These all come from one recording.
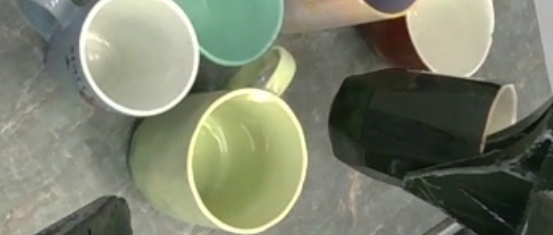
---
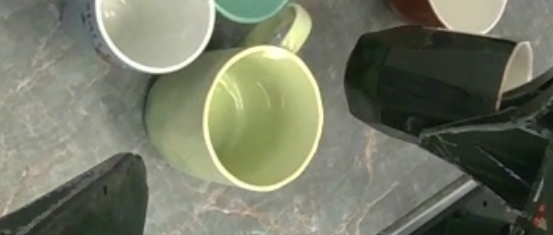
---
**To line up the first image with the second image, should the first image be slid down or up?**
Up

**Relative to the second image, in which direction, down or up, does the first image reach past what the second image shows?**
Up

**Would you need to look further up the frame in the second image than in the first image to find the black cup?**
Yes

